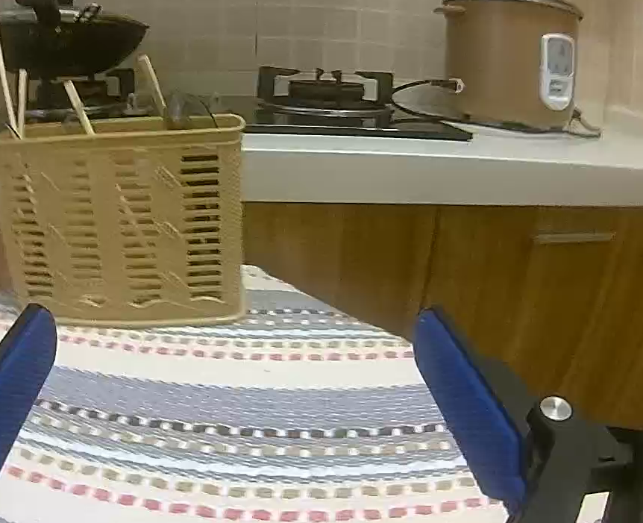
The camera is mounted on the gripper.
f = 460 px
[INFO] farther from camera (the spot at (482, 239) vs the spot at (50, 430)): The spot at (482, 239).
[INFO] the spot at (140, 177) depth (from camera): 278 mm.
[INFO] the spot at (74, 383) depth value: 259 mm.
